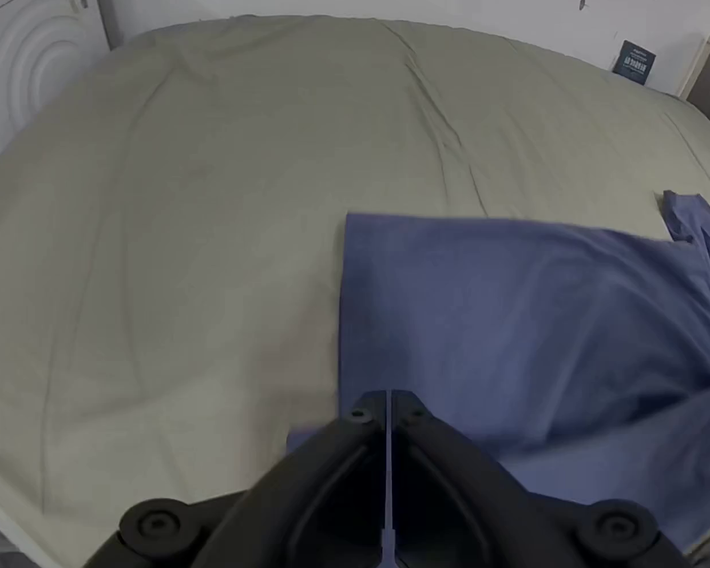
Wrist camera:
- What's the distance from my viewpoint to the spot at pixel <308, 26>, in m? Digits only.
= 0.592
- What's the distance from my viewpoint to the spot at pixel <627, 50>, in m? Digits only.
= 0.653
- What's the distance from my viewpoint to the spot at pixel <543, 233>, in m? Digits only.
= 0.266
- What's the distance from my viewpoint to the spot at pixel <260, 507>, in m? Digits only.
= 0.055
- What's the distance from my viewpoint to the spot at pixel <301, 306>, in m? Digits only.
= 0.238
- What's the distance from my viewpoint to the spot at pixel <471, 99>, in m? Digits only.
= 0.411
